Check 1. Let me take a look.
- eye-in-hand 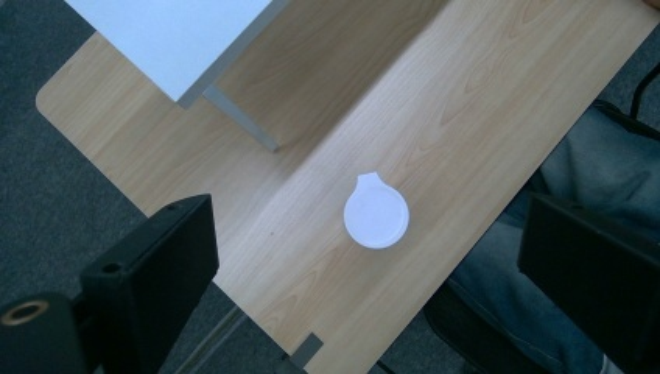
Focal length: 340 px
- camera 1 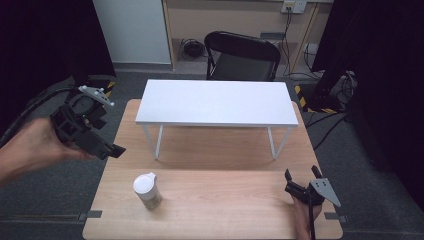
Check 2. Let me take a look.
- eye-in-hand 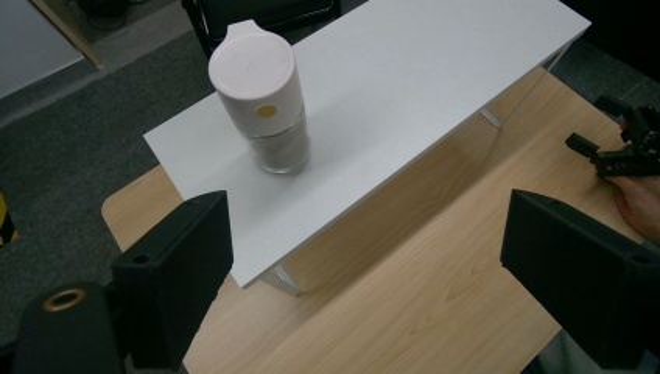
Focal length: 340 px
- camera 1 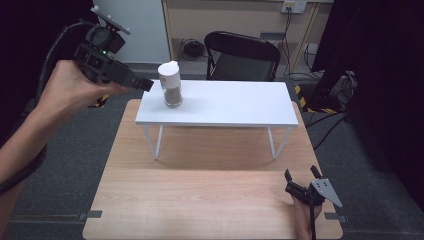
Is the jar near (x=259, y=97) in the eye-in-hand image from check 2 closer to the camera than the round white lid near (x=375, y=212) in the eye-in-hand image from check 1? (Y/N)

Y

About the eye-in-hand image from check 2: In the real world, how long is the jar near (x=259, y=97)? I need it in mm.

145

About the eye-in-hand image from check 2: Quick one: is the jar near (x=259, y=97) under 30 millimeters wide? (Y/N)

N

